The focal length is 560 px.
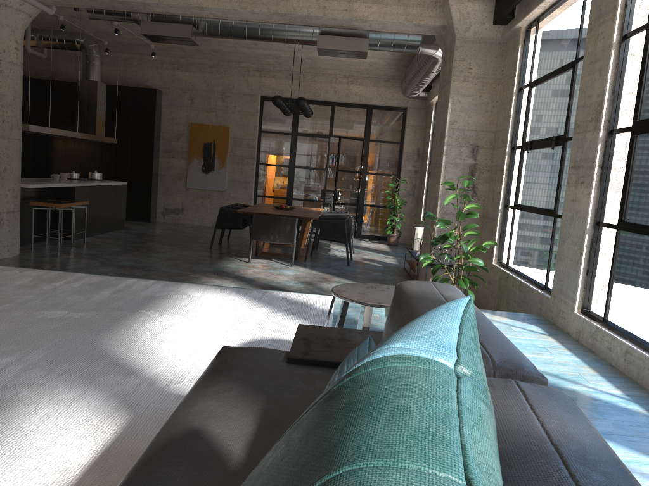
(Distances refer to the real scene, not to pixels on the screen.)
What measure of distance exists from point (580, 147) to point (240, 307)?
8.96 feet

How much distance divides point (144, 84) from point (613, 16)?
11204mm

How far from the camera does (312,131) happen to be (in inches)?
518

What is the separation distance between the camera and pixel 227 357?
1844 mm

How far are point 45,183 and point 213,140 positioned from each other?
5.12m

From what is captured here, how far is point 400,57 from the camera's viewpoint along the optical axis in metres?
10.9

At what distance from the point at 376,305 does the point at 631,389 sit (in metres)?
1.64

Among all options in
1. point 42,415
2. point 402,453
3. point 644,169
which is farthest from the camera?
point 644,169

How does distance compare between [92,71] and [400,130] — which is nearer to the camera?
[92,71]

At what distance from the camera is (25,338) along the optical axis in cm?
293

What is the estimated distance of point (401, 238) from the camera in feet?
43.1

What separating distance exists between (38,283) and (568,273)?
12.9 feet

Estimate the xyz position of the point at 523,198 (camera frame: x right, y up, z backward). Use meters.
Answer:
(1.97, 0.44, -5.54)

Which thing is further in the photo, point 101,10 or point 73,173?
point 73,173

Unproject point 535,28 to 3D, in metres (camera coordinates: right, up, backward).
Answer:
(2.12, 2.16, -5.66)

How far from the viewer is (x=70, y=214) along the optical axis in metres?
9.22

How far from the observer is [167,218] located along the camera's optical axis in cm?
1328

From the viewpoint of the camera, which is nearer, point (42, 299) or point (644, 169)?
point (644, 169)

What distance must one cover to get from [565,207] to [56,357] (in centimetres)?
362

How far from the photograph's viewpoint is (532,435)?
707 millimetres

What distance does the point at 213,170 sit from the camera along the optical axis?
13070 millimetres

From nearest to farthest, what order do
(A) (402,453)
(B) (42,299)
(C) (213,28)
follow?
(A) (402,453)
(B) (42,299)
(C) (213,28)

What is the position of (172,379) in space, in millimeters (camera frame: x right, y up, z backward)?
(-691, -619, -2549)
